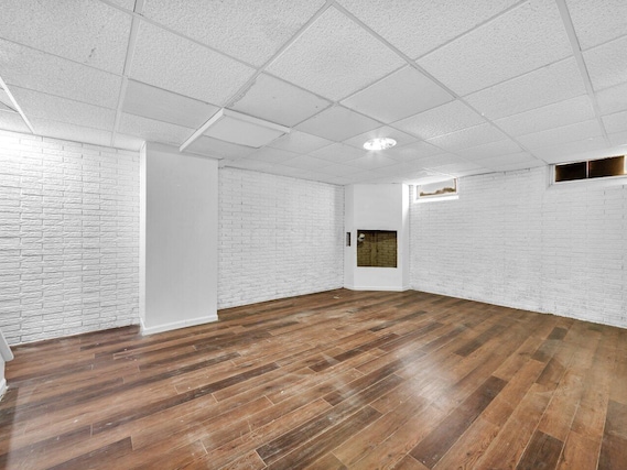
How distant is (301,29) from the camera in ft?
5.28

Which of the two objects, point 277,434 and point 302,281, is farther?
point 302,281

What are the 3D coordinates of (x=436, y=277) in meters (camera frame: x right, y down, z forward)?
(2.86, 1.00, 6.26)

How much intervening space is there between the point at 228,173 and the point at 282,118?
2.49 meters

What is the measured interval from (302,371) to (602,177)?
5416 mm

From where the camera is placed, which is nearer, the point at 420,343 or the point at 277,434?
the point at 277,434

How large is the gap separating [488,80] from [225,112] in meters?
2.30

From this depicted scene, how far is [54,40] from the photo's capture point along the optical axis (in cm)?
172

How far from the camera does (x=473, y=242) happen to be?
5.67 metres

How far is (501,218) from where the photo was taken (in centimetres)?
527

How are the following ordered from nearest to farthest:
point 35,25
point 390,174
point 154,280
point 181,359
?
1. point 35,25
2. point 181,359
3. point 154,280
4. point 390,174

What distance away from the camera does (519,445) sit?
5.75 ft

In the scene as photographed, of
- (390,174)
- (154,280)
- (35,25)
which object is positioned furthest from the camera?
(390,174)

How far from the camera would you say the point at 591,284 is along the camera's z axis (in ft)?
13.9

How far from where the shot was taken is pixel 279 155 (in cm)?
431

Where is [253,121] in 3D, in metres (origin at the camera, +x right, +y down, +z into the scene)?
(-0.62, -1.19, 2.88)

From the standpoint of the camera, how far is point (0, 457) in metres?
1.69

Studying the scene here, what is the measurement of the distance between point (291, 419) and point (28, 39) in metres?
3.02

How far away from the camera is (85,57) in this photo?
190cm

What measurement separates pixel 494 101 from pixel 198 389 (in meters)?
3.68

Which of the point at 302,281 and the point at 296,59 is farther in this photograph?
the point at 302,281

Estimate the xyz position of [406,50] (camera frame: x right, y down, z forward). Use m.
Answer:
(0.60, -1.20, 1.77)

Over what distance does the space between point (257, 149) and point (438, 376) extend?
345 centimetres
